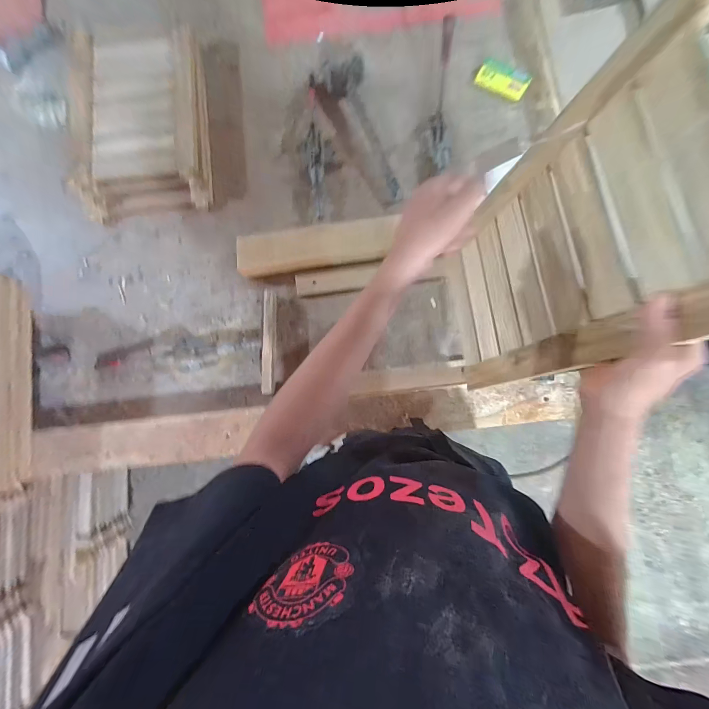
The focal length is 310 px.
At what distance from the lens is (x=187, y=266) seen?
76.3 centimetres

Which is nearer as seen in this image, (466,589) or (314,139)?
(466,589)

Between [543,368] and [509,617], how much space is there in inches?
13.12

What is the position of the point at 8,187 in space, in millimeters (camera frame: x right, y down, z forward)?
(-851, -412, 774)

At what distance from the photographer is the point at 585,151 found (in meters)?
0.355

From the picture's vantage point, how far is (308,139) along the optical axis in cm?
77.7

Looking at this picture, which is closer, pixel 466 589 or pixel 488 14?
pixel 466 589

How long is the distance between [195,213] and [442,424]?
2.525 feet

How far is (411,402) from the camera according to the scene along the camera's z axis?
2.161 ft

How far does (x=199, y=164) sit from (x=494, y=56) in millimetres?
793

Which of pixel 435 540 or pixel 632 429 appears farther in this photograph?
pixel 632 429

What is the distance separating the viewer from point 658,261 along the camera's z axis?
29.4 centimetres

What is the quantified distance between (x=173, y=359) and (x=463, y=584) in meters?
0.734

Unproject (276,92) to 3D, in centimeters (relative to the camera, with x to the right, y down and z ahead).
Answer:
(-19.8, -66.8, 80.1)

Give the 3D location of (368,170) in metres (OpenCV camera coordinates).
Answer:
(0.034, -0.455, 0.777)

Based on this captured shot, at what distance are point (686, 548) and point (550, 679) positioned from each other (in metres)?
1.945

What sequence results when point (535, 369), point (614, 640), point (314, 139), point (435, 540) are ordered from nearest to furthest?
point (435, 540), point (614, 640), point (535, 369), point (314, 139)

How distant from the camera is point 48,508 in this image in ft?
3.295

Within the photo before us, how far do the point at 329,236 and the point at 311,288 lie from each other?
125 millimetres

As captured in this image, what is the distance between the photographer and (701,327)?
266 millimetres

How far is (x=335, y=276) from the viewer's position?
74.6 centimetres

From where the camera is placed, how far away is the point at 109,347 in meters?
0.743

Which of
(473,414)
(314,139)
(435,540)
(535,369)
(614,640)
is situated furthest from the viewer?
(314,139)
